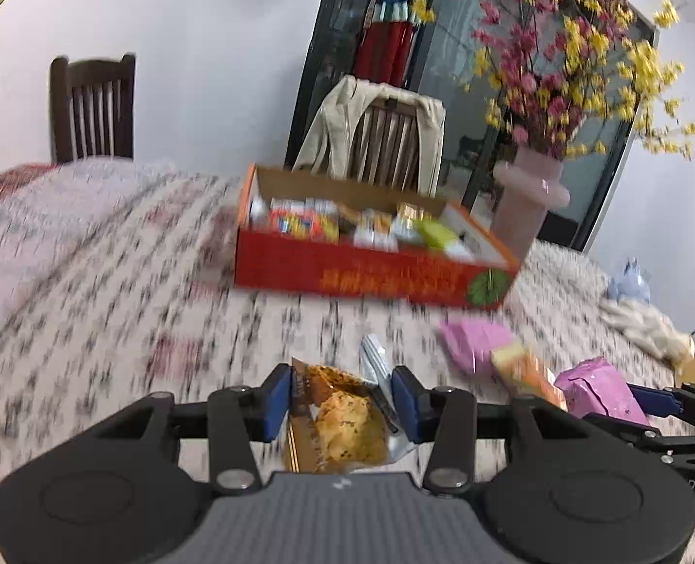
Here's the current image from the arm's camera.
Query: Let me know the depth of the surface at column 523, row 337.
Result: Roughly 15.8 inches
Query: what is distance of the surface at column 635, row 217 to the camera
Result: Roughly 83.4 inches
Query: does the surface at column 423, row 294 sit further than 30 inches away from the lens
Result: No
Query: I'm checking: the surface at column 329, row 157 further than 74 inches from the camera?
Result: No
Query: Is the distance from the camera to the surface at column 612, row 319 smaller than the distance from the camera to the surface at column 410, row 414?
Result: No
